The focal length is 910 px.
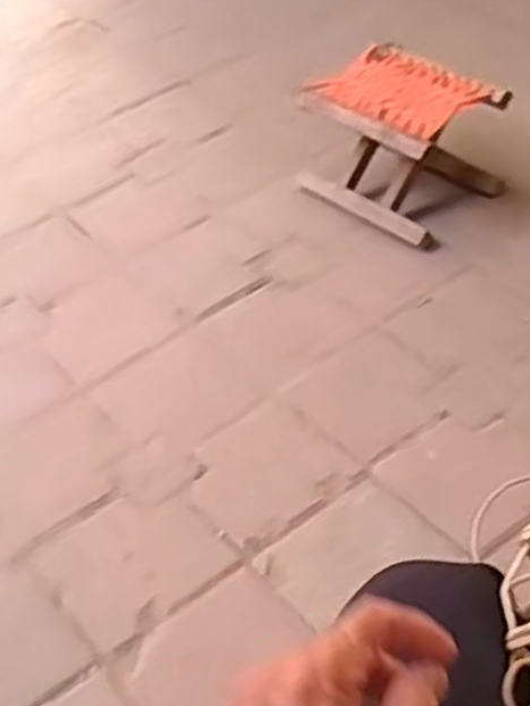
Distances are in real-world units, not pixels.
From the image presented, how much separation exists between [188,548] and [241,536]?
2.68 inches

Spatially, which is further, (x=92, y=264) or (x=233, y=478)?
(x=92, y=264)

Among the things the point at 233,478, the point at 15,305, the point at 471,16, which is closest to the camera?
the point at 233,478

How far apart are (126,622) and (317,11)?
1741 millimetres

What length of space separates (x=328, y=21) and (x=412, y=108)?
2.981ft

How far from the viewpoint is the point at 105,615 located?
1063 mm

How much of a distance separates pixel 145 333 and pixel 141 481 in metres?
0.30

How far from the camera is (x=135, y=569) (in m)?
1.11

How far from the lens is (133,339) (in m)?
1.45

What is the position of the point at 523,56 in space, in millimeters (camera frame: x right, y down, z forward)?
(565, -632, 2046)

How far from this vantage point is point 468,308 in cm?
141.8

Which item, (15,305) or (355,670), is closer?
(355,670)

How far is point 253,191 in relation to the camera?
5.553 ft

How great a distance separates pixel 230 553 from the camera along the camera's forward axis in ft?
3.64

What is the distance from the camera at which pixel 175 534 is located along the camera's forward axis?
1.15 m

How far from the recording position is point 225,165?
70.01 inches

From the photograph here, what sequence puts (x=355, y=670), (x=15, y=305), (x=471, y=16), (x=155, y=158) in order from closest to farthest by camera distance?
1. (x=355, y=670)
2. (x=15, y=305)
3. (x=155, y=158)
4. (x=471, y=16)

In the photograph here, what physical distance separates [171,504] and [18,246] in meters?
0.66

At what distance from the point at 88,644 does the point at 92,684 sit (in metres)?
0.06

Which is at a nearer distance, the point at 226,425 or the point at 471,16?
the point at 226,425

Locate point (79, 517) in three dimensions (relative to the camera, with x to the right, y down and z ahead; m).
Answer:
(-0.242, 0.218, 1.195)

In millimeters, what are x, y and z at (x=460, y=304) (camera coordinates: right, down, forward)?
(306, -74, 1427)

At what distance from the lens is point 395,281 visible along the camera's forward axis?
1492 millimetres
